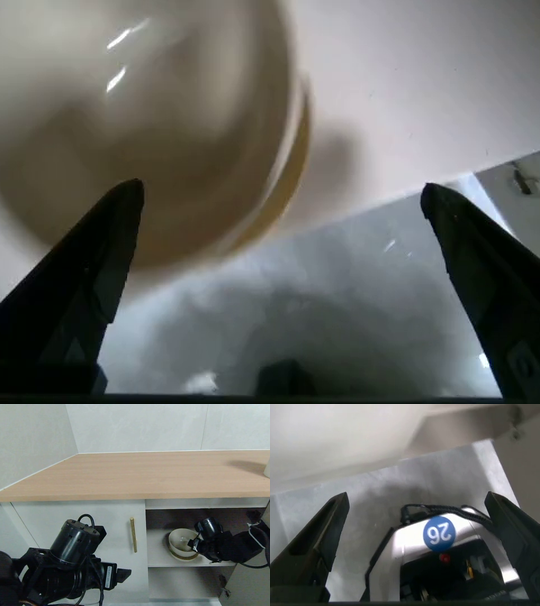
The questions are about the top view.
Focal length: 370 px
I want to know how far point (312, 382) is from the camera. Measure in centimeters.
62.5 centimeters
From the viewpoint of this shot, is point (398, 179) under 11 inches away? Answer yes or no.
yes
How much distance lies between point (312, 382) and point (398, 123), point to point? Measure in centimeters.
55.8 centimeters
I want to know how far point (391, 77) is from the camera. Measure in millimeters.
184 millimeters
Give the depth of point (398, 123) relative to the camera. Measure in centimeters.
18.5 centimeters
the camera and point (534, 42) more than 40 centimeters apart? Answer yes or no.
no
